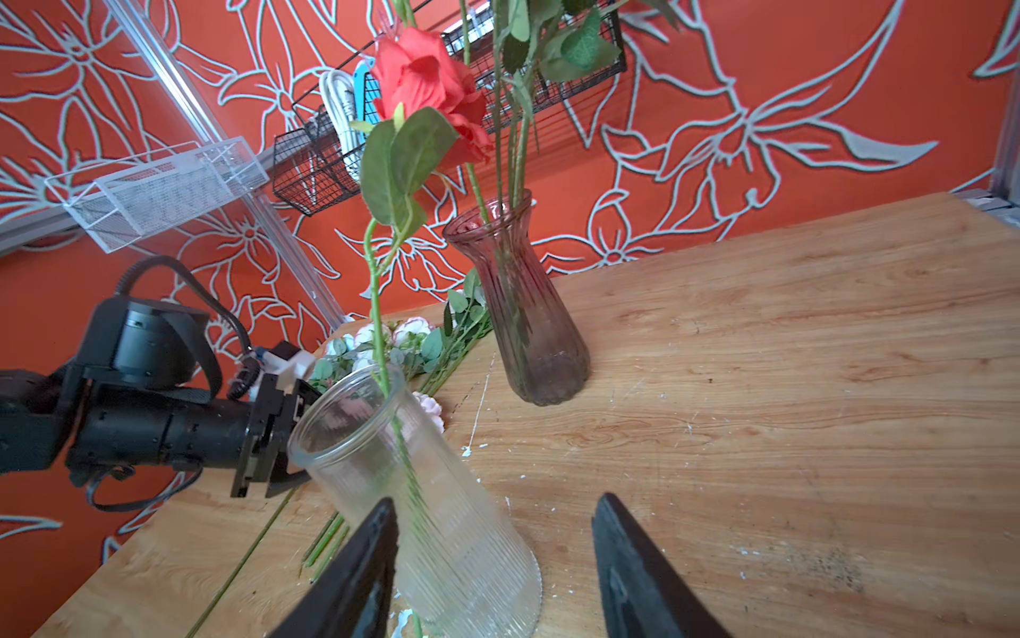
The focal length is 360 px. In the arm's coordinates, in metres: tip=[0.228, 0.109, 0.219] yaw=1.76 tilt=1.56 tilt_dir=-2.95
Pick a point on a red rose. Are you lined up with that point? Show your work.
Red rose: at (423, 78)
Where the gripper would land if lowered straight down: below the picture
Error right in the picture ≈ 0.007 m
Error up in the picture ≈ 0.164 m
Picture right, in the arm's axes = (cos(yaw), sin(yaw)) = (cos(1.76), sin(1.76)) = (-0.188, 0.982)
Picture up, in the arm's axes = (-sin(yaw), cos(yaw)) = (-0.982, -0.188)
Move = error right · picture right + error up · picture up = 0.007 · (-0.188, 0.982) + 0.164 · (-0.982, -0.188) = (-0.162, -0.024) m
Target = tip + move = (0.228, 0.109) + (-0.162, -0.024) = (0.066, 0.085) m
Length of the move = √((-0.162)² + (-0.024)²) = 0.164 m
Lined up (within 0.02 m)? 0.164 ≥ 0.02, so no
